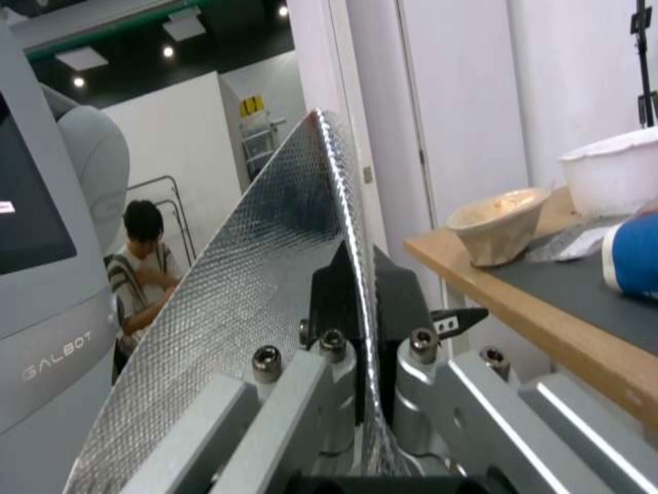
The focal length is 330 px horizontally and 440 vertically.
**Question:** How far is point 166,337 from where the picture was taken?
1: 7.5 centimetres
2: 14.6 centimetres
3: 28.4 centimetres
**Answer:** 2: 14.6 centimetres

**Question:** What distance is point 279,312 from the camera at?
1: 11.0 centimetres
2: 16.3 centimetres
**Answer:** 2: 16.3 centimetres

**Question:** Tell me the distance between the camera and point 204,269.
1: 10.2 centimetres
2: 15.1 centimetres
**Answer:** 2: 15.1 centimetres

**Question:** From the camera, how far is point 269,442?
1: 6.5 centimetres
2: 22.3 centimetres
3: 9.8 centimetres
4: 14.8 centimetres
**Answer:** 1: 6.5 centimetres

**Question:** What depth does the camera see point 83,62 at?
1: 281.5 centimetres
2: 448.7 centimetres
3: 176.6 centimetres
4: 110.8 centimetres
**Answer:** 2: 448.7 centimetres

